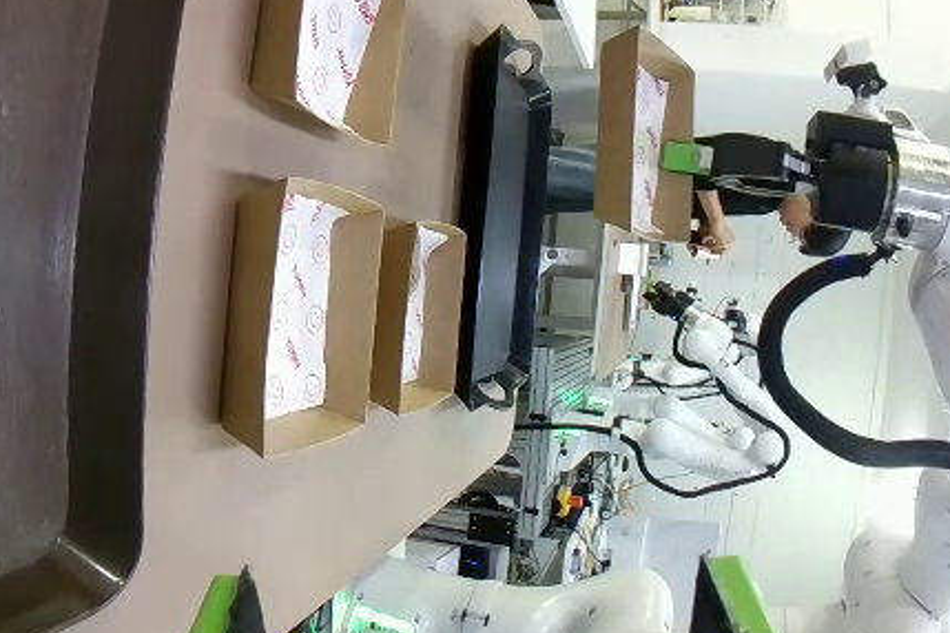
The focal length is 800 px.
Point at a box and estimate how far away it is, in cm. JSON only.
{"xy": [357, 240], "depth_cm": 51.4}
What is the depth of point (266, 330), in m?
0.388
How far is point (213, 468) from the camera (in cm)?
39.5
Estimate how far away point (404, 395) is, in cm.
63.4
